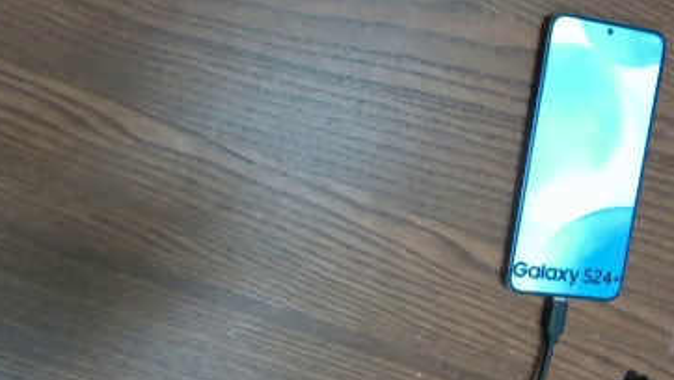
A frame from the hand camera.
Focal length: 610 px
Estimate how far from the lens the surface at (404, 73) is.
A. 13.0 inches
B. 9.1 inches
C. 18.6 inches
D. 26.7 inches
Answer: A
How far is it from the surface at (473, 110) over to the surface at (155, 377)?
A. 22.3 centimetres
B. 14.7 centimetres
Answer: A
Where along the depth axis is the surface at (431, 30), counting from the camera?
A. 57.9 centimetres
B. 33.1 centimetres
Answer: B
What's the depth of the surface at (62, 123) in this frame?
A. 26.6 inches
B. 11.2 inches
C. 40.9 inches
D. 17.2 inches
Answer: B
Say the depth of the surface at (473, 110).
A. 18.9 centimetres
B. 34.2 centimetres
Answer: B
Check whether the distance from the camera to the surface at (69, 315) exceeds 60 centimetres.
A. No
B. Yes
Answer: A
